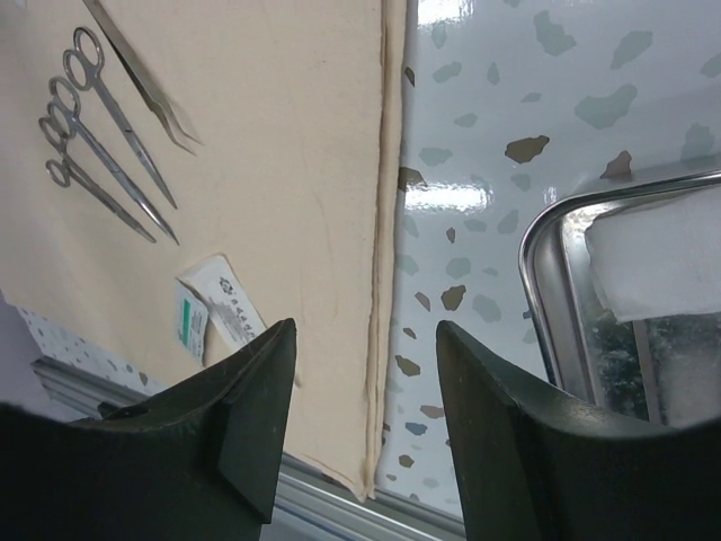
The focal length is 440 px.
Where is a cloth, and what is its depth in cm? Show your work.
Pixel: (655, 253)
Opposite edges: (652, 204), (663, 315)
Size in the image = √((663 − 652)² + (315 − 204)²) = 112 px
Real size ≈ 4.8 cm
Distance = focal length × real size ÷ size in the image = 440 × 4.8 ÷ 112 = 18.9 cm
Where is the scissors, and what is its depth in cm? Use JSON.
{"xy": [91, 68], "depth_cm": 31.5}
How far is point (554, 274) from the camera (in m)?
0.22
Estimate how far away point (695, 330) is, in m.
0.20
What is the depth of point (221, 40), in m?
0.25
